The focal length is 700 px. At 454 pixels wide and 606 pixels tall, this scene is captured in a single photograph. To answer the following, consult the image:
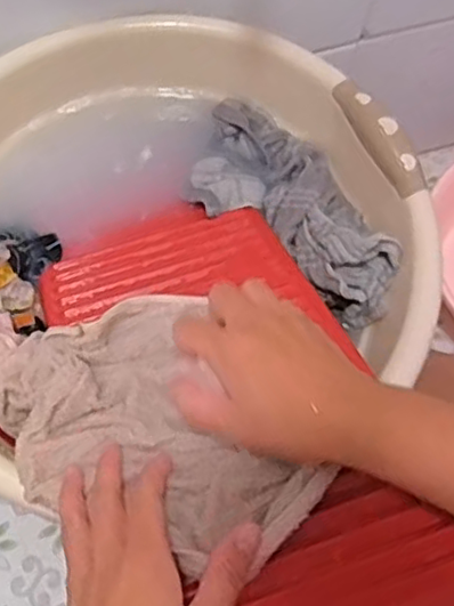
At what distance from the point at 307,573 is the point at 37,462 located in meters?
0.175

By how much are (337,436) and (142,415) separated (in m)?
0.130

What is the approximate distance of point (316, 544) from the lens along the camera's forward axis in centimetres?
38.2

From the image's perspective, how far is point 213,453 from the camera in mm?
420

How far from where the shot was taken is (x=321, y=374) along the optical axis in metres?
0.378

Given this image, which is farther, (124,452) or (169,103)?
(169,103)

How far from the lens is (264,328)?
40.0 cm

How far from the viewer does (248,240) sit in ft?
1.881

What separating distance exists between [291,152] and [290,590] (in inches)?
15.06

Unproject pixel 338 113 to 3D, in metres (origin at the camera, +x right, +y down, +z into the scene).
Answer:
(0.095, -0.164, 0.595)

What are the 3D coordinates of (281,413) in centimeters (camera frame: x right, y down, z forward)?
(2.7, 5.6, 37.7)

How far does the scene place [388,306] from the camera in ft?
1.858

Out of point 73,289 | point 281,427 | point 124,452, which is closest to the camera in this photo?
point 281,427

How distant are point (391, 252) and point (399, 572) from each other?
0.246 meters

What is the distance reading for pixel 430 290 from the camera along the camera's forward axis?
0.517 m

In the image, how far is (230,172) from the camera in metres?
0.627

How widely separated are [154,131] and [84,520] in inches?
15.52

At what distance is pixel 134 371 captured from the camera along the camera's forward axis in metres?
0.465

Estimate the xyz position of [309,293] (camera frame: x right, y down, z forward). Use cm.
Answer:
(5.9, -0.8, 51.6)

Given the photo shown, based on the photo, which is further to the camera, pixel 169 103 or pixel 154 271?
pixel 169 103

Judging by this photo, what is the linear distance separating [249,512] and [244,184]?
315 millimetres

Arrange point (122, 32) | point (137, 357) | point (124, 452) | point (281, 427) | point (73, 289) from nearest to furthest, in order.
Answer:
point (281, 427) < point (124, 452) < point (137, 357) < point (73, 289) < point (122, 32)

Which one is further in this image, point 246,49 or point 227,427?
point 246,49
